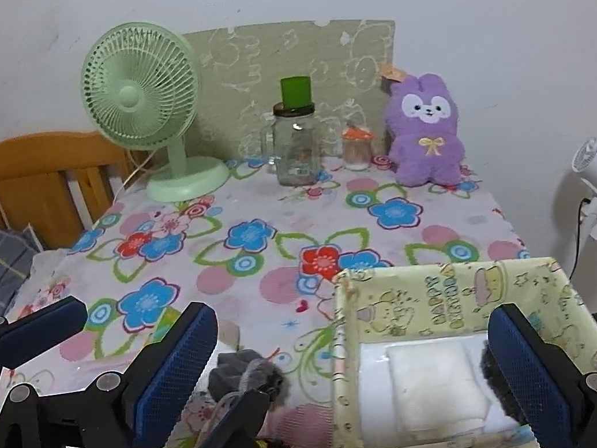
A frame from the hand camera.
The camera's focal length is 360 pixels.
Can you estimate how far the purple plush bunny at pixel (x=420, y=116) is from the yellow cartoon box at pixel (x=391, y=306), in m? It's about 0.405 m.
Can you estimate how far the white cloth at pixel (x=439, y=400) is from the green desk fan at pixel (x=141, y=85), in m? It's about 0.532 m.
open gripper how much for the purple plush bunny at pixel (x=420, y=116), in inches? It measures about 4.5 in.
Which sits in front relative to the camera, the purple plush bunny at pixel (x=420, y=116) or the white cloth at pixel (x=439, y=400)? The white cloth is closer.
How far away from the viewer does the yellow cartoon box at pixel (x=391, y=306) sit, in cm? Depth: 28.7 cm.
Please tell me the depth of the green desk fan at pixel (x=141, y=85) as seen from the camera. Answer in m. 0.431 m, roughly.
